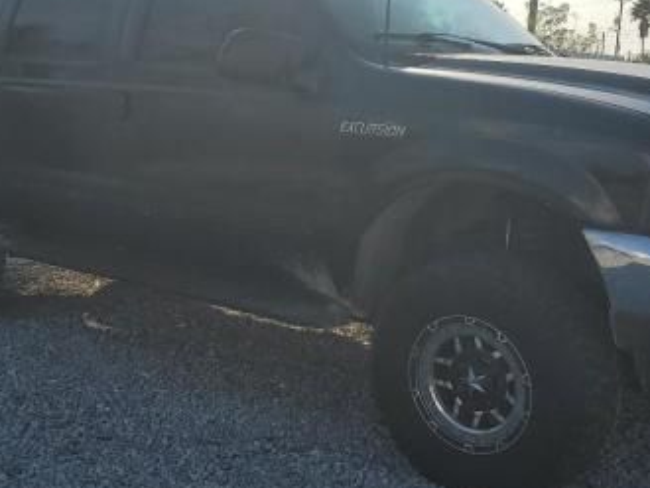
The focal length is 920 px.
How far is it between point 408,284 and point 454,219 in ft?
1.22

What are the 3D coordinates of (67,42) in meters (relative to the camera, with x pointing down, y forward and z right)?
(-1.01, 4.56, -1.29)

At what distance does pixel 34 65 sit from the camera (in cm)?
468

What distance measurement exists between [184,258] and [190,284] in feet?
0.41

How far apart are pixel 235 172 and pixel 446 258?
1028mm

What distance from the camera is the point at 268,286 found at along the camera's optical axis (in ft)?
12.6

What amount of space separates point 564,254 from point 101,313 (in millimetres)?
3197

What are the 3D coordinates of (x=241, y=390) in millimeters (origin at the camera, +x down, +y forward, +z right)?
(687, 4367, -394)

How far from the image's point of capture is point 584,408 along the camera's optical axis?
3.00 m

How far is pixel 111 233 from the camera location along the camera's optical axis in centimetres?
441

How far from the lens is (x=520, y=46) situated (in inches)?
167

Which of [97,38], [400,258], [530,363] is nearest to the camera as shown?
[530,363]

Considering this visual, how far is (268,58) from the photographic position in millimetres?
3448

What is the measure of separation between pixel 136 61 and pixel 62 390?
156 centimetres

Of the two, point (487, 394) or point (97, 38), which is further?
point (97, 38)

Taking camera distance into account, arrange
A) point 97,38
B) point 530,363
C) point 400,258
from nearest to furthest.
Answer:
point 530,363 < point 400,258 < point 97,38

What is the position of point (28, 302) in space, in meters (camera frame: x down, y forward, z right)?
(0.37, 5.92, -1.91)

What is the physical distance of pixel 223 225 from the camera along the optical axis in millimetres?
3905

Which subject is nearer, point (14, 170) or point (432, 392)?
point (432, 392)

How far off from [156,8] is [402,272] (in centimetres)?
171

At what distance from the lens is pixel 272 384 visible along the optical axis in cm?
446

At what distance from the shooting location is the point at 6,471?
3.37 m

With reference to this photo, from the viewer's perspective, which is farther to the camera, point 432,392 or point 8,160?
point 8,160
